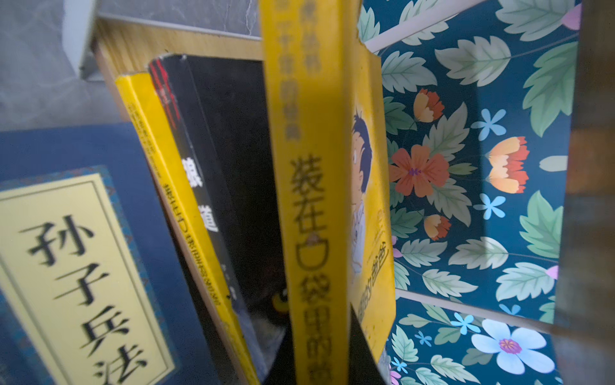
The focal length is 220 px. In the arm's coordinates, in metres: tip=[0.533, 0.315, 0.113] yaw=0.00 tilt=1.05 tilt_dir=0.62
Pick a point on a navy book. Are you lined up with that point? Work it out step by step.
Navy book: at (99, 320)
Spot straight below the gripper: (278, 294)
Gap right in the image ≈ -0.057 m
Gap up in the image ≈ 0.002 m
Image right, in the arm's axes = (cos(yaw), sin(yaw)) = (cos(0.00), sin(0.00)) = (1.000, 0.000)
Image up, in the arm's axes = (-sin(yaw), cos(yaw)) = (0.000, 1.000)
Move = gap right × image right + gap up × image up = -0.057 × (1.000, 0.000) + 0.002 × (0.000, 1.000) = (-0.057, 0.002) m
New position = tip + move = (0.533, 0.315) + (-0.057, 0.002) = (0.476, 0.317) m
Distance to move = √((-0.057)² + 0.002²) = 0.057 m
Lined up (within 0.02 m)? 0.057 ≥ 0.02, so no
